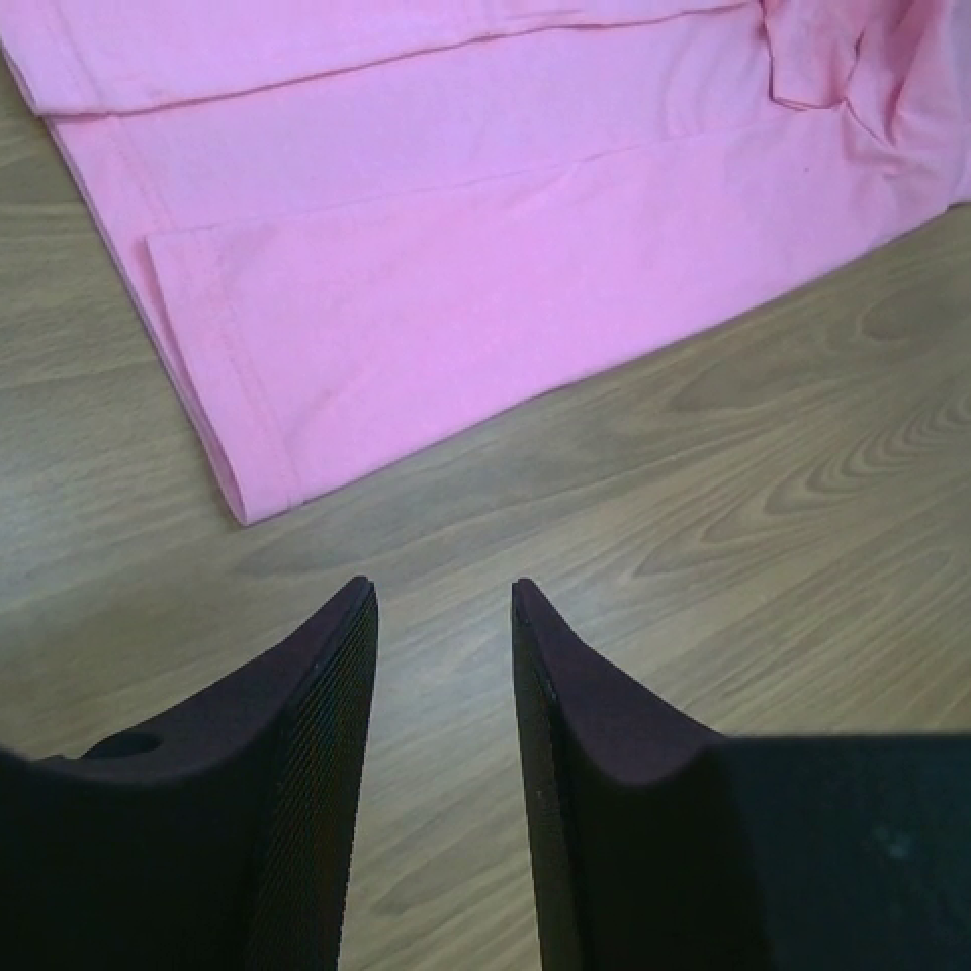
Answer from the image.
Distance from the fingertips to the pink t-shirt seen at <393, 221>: 21.9cm.
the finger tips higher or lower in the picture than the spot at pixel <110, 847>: Higher.
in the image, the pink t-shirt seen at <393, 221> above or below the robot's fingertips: Above.
